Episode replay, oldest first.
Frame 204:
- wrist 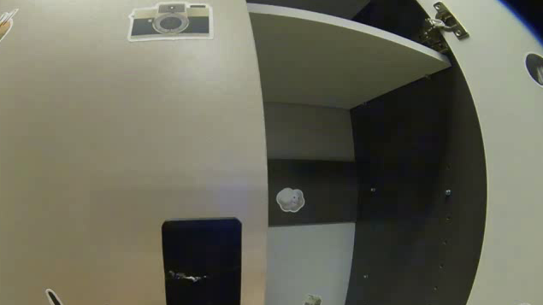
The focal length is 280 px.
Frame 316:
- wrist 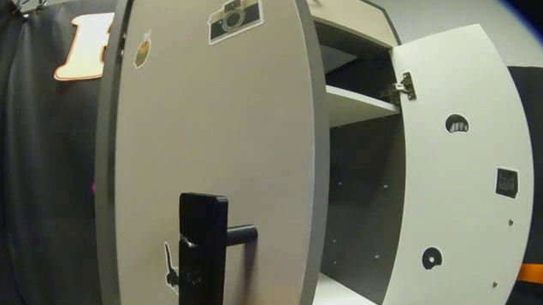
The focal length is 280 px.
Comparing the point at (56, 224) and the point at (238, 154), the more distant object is the point at (56, 224).
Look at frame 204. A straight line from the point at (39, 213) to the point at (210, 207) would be 0.092 meters long.
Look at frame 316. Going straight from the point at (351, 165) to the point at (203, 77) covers 0.458 meters.
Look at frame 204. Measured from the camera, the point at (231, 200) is 0.130 meters away.
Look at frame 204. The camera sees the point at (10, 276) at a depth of 0.085 meters.
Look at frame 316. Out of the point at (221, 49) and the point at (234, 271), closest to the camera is the point at (234, 271).
